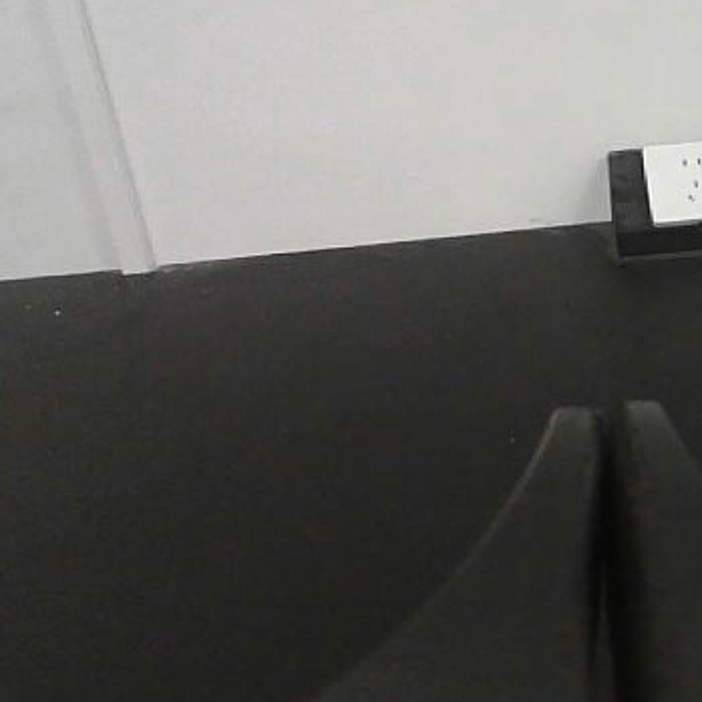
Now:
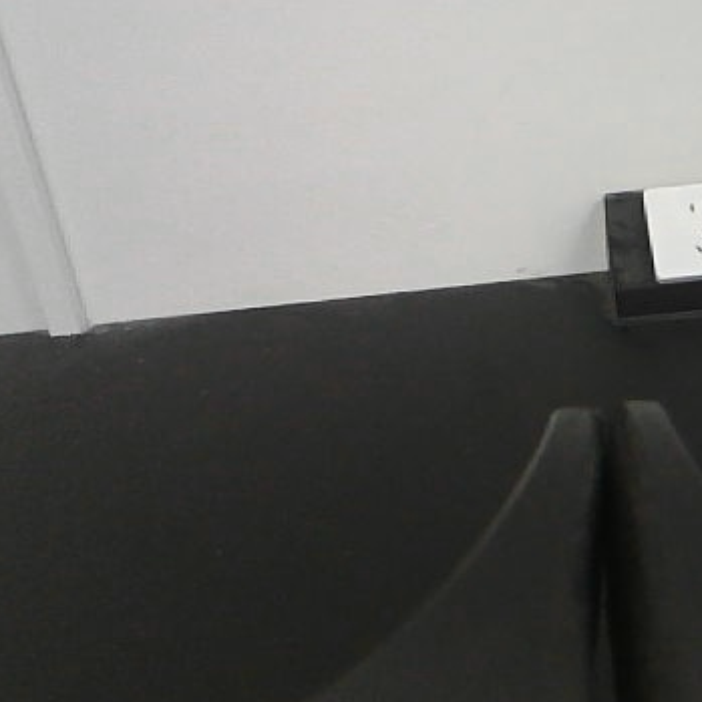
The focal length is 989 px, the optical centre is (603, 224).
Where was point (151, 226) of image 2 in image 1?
[212, 178]
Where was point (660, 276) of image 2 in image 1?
[656, 221]
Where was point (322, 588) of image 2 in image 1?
[375, 453]
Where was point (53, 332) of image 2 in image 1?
[125, 271]
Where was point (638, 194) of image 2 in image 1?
[638, 151]
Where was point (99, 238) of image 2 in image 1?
[167, 188]
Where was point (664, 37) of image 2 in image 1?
[661, 13]
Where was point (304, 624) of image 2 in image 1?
[362, 478]
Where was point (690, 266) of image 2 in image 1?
[683, 212]
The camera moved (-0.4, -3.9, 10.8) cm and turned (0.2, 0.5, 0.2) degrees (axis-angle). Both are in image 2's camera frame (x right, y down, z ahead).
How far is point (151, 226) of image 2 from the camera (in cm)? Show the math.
Match in image 1: (212, 178)
Lens distortion: small
With the camera's turn undone = (212, 178) rotated by (-0.2, -0.5, -0.2) degrees = (202, 183)
Shift in x = 202 - 151 = 51 px
Pixels from centre = 202 - 603 = -401 px
Depth = (focal length * move right - pixels from centre * move ahead) / shift = (989 * (-0.4) - (-401) * 10.8) / 51 = (-395.6 - (-4330.8)) / 51 = 3935.2 / 51 = 77.2 cm
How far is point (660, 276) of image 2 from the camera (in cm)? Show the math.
Match in image 1: (656, 221)
Lens distortion: small
With the camera's turn undone = (656, 221) rotated by (-0.2, -0.5, -0.2) degrees = (647, 224)
Shift in y = 224 - 276 = -52 px
Pixels from centre = 224 - 224 = 0 px
Depth = (focal length * move down - pixels from centre * move ahead) / shift = (989 * (-3.9) - 0 * 10.8) / (-52) = (-3857.1 - 0) / (-52) = -3857.1 / (-52) = 74.2 cm
